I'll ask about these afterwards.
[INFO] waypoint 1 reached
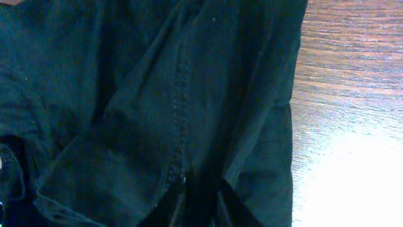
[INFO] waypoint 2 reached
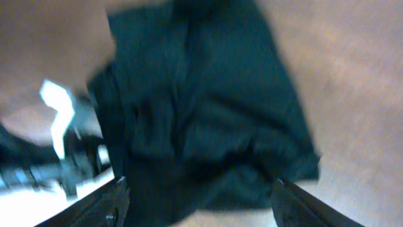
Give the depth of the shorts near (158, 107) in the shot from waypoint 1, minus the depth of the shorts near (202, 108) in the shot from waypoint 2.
-14.7 centimetres
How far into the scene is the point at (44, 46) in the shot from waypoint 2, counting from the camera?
41.7 centimetres
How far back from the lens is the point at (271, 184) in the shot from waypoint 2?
28.4 centimetres
